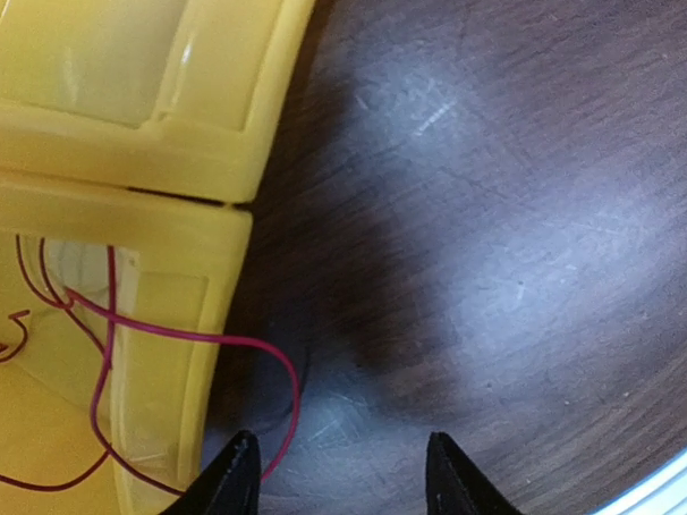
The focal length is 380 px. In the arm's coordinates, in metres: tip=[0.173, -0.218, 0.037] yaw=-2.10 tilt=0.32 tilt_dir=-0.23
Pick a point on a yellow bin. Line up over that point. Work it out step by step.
Yellow bin: pixel (118, 83)
Where the gripper would land: (350, 401)
Error right in the image ≈ -0.080 m
Error up in the image ≈ 0.109 m
Image right, in the arm's axes = (cos(yaw), sin(yaw)) = (cos(-2.10), sin(-2.10)) = (-0.505, -0.863)
Image up, in the arm's axes = (-sin(yaw), cos(yaw)) = (0.863, -0.505)
Move = error right · image right + error up · image up = -0.080 · (-0.505, -0.863) + 0.109 · (0.863, -0.505) = (0.134, 0.014) m
New position = tip + move = (0.173, -0.218) + (0.134, 0.014) = (0.307, -0.204) m
Distance to move = √(0.134² + 0.014²) = 0.135 m
Lined up before the move (within 0.02 m)? 0.135 ≥ 0.02, so no
